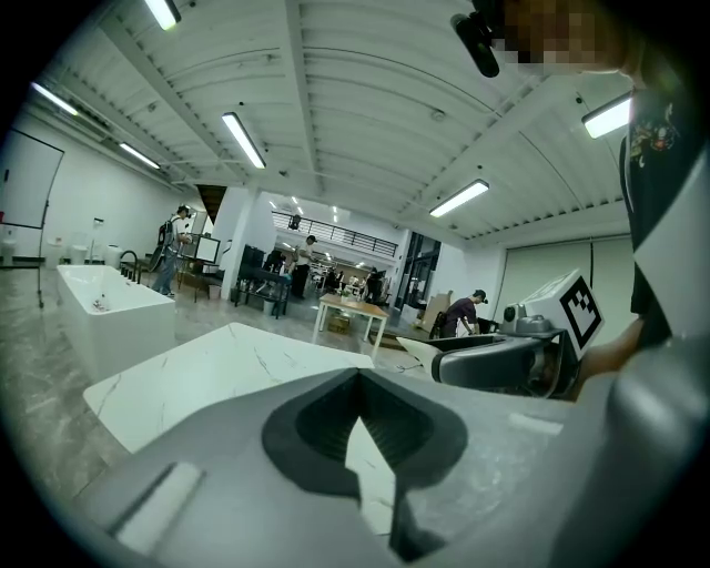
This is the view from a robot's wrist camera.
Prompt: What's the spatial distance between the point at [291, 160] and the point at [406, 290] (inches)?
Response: 177.2 inches

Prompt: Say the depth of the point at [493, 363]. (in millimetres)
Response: 102 millimetres

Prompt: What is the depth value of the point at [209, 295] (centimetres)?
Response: 290.9 centimetres

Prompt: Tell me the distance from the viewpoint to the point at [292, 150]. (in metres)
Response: 2.216 metres

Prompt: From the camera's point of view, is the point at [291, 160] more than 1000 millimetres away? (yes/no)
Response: yes

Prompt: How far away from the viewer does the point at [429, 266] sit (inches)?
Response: 189.0 inches

